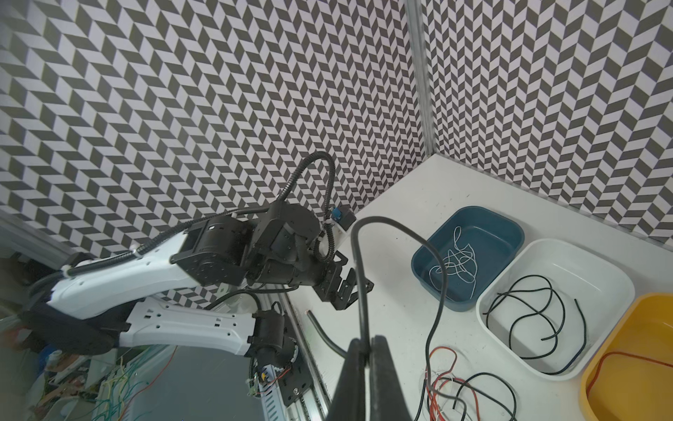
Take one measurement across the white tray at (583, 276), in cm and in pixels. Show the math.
Physical span ≈ 24.4 cm
Opposite edges: (514, 357), (589, 252)
Apparent span = √((589 - 514)² + (357 - 252)²) = 129 px
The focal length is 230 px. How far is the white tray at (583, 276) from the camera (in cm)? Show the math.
Depth = focal length · physical span / apparent span = 230 · 24.4 / 129 = 43.5 cm
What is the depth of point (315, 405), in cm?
48.7
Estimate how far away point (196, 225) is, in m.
0.327
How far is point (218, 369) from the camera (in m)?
0.612
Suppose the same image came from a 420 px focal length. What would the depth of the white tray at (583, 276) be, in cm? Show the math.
Depth = focal length · physical span / apparent span = 420 · 24.4 / 129 = 79.4 cm
